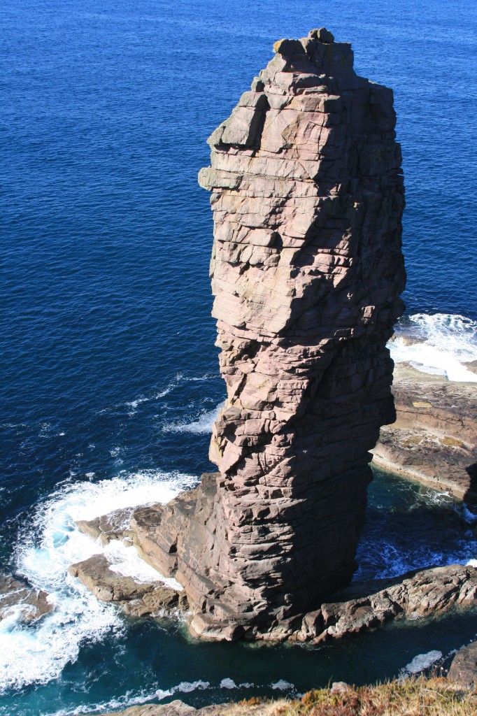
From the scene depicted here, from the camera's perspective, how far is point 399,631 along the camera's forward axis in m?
48.0

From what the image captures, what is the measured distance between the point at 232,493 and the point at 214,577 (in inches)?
273

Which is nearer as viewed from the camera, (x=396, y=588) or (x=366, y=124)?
(x=366, y=124)

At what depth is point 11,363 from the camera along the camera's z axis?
78.1 metres

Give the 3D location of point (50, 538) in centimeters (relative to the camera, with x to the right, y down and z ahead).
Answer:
(-1485, 1419, 5912)

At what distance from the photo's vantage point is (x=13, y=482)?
64.2 metres

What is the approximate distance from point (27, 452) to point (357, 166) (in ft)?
136

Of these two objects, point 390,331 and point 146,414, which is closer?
point 390,331

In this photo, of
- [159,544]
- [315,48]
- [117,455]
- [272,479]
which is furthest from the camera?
[117,455]

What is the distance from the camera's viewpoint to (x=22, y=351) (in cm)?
7994

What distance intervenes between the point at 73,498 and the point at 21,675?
17493 millimetres

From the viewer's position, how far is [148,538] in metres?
55.9

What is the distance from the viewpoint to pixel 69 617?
5184 centimetres

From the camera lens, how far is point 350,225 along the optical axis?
39.5 m

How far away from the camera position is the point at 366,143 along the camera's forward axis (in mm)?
40531

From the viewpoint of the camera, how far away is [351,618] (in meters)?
48.2

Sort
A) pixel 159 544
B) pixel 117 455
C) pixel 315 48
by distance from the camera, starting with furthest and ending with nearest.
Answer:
pixel 117 455, pixel 159 544, pixel 315 48

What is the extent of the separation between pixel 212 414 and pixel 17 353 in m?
22.6

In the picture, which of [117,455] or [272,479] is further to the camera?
[117,455]

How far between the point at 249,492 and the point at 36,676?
17890 millimetres

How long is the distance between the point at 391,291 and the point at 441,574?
66.8 feet

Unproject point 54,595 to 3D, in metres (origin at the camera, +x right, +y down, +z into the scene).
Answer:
(-13.25, 17.07, 53.94)

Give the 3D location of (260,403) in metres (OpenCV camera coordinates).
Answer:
(1.27, 2.60, 43.31)
